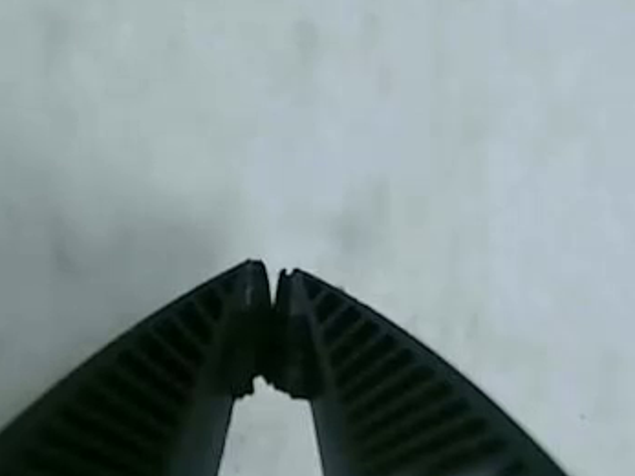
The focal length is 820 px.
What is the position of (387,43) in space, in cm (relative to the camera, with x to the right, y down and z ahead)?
(1.5, -4.1, 17.1)

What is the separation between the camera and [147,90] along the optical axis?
0.530 feet

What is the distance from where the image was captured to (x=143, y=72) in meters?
0.161

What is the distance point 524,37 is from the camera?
180 millimetres

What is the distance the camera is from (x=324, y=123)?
0.169 meters

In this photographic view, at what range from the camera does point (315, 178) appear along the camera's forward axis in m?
0.170

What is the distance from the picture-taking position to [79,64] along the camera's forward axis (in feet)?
0.516

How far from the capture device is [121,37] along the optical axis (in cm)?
15.9

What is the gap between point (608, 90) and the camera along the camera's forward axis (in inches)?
7.34

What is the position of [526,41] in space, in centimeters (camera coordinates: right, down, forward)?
(4.7, -4.4, 18.0)

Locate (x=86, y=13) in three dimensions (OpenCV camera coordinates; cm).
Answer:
(-4.4, -4.3, 15.7)

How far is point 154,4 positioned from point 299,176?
0.146 ft

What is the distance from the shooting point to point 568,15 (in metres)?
0.183
